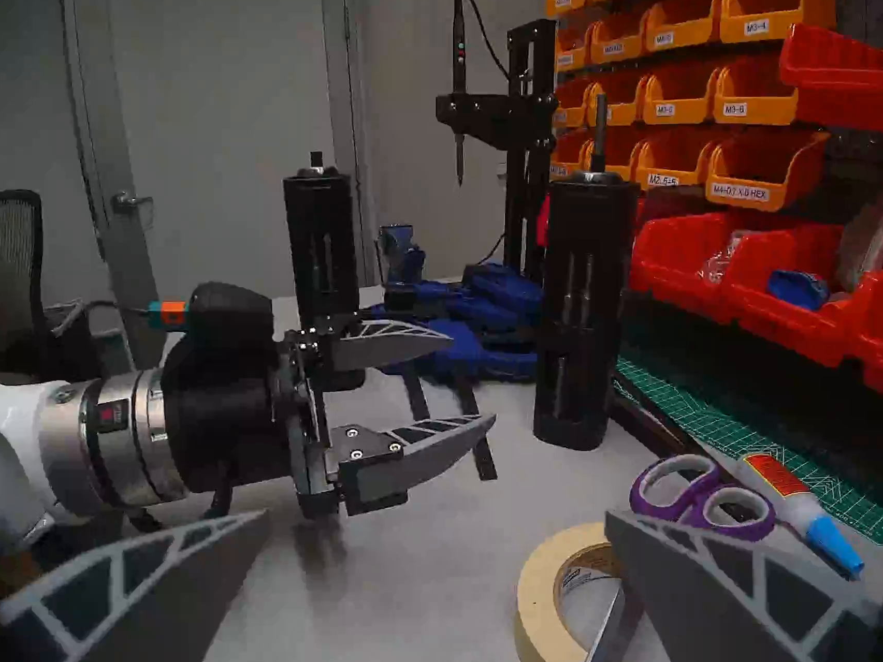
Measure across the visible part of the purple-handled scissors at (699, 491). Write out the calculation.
Real size ≈ 7.7 cm
Edges: (638, 476), (773, 510)
Size in pixels = sqrt((773 - 638)^2 + (510 - 476)^2) = 139 px
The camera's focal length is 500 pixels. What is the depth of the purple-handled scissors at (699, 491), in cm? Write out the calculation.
Distance = focal length * real size / size in pixels = 500 * 7.7 / 139 = 27.7 cm
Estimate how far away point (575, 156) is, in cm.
69.2
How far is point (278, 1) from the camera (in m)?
1.795
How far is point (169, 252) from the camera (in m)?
2.012
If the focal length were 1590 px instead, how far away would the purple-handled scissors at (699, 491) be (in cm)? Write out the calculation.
Distance = focal length * real size / size in pixels = 1590 * 7.7 / 139 = 88.1 cm
